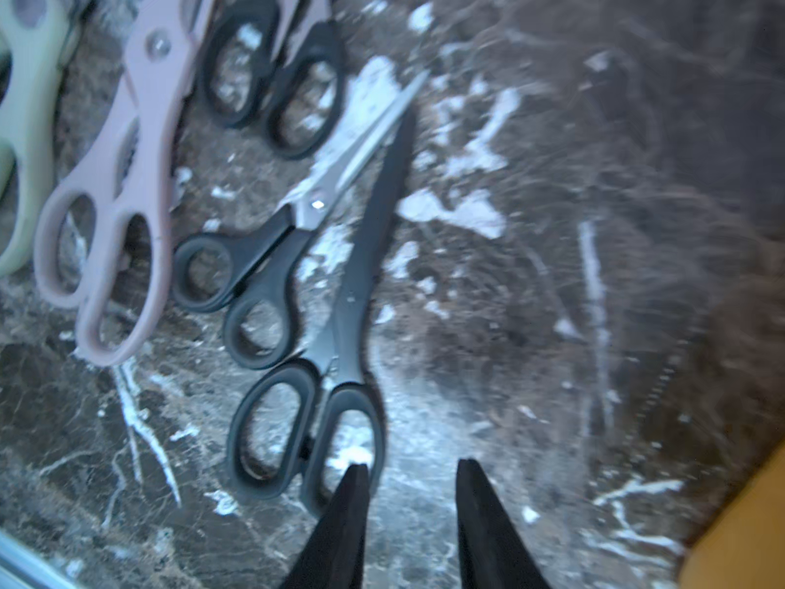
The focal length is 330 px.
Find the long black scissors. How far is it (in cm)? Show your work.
Position in the image: (313, 45)
Endpoints: (197, 79), (345, 79)
Size in pixels = 345 - 197 = 148 px
True size ≈ 6.3 cm
Depth = focal length * true size / size in pixels = 330 * 6.3 / 148 = 14.0 cm
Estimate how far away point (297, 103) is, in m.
0.138
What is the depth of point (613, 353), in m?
0.142
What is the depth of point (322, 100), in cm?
13.7
